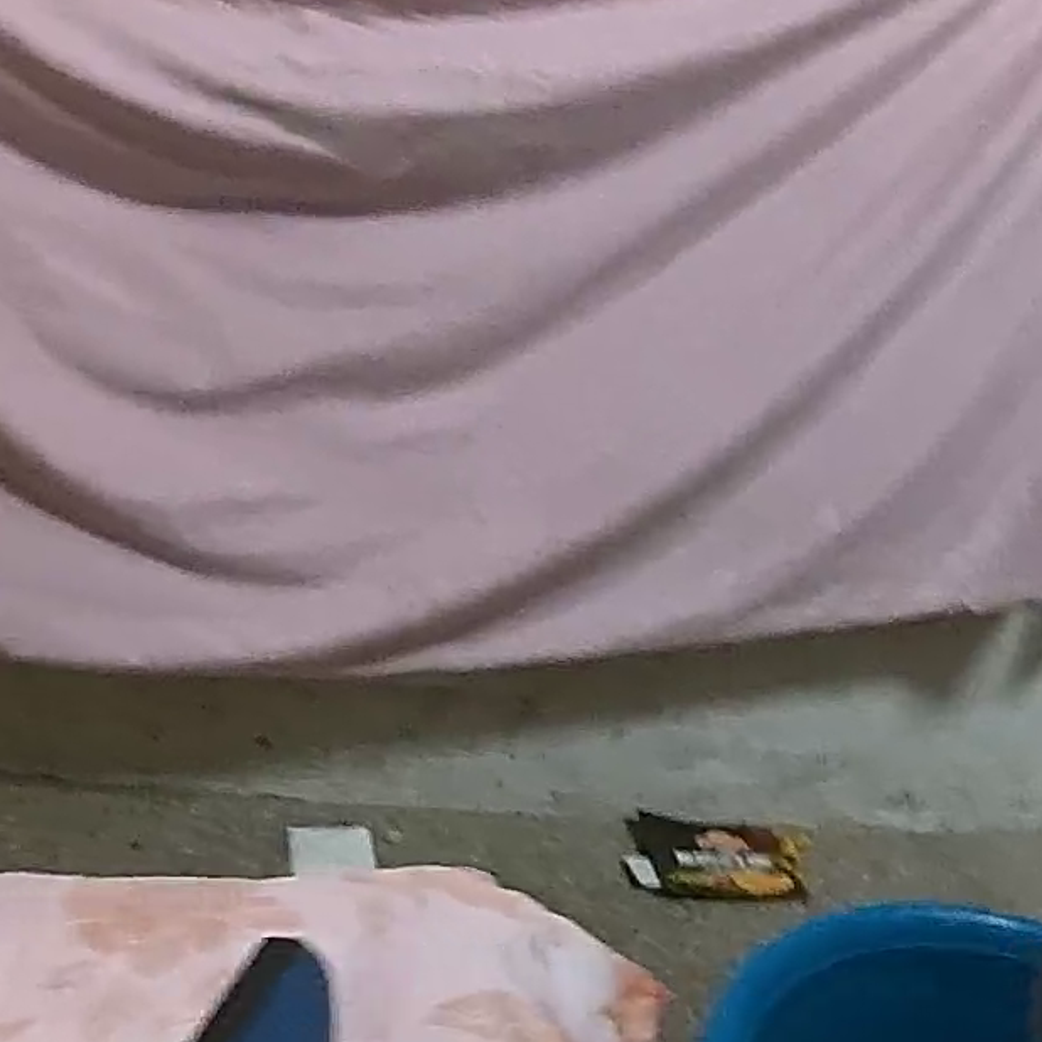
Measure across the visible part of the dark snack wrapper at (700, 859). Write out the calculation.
True span: about 22.8 cm
Endpoints: (625, 850), (803, 873)
Span in the image = sqrt((803 - 625)^2 + (873 - 850)^2) = 179 px
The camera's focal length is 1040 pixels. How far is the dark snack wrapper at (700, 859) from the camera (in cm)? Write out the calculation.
Depth = focal length * true span / span in the image = 1040 * 22.8 / 179 = 132.5 cm
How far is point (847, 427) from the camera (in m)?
1.069
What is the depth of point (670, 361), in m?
1.006
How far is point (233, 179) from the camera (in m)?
0.830
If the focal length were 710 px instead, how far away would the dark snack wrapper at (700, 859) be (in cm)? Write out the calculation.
Depth = focal length * true span / span in the image = 710 * 22.8 / 179 = 90.4 cm
